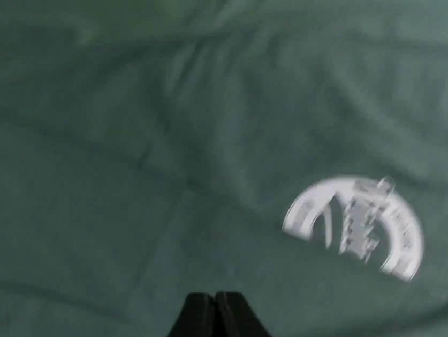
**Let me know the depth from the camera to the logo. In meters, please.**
0.306 meters.

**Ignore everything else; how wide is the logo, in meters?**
0.050 meters.

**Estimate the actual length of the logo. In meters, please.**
0.077 meters.

